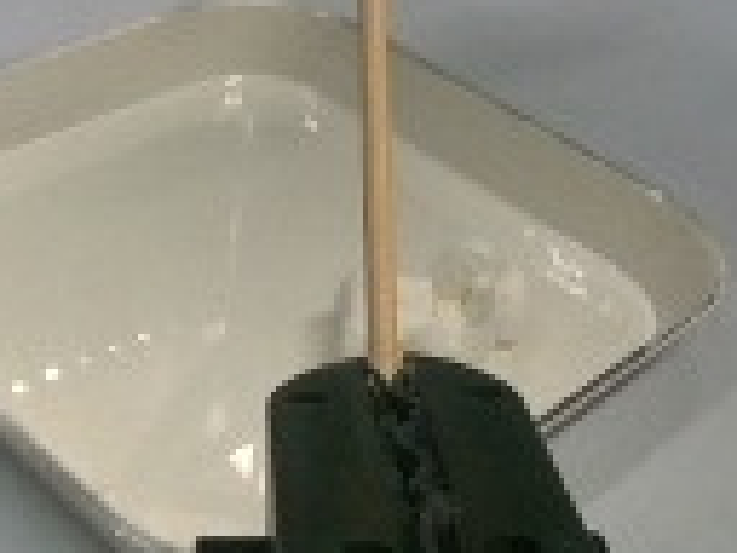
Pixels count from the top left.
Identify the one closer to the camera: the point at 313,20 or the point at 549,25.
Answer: point at 313,20
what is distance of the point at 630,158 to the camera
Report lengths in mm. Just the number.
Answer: 328
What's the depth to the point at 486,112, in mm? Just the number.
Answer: 300
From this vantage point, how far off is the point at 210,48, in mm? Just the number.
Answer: 324
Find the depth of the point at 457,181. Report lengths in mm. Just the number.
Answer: 303
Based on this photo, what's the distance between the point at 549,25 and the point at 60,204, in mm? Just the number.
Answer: 170
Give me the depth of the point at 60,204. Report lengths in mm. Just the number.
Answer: 275
